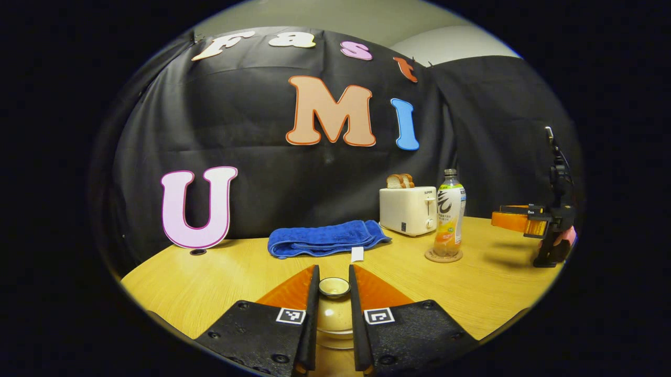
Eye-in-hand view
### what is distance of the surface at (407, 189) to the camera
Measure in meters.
about 0.487 meters

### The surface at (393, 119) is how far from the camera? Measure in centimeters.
about 65.9 centimeters

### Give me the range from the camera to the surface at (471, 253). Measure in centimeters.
about 28.1 centimeters

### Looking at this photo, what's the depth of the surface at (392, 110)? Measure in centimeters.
about 65.5 centimeters

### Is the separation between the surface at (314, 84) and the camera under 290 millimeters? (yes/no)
no

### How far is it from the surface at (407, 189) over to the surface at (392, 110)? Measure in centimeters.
about 44.5 centimeters

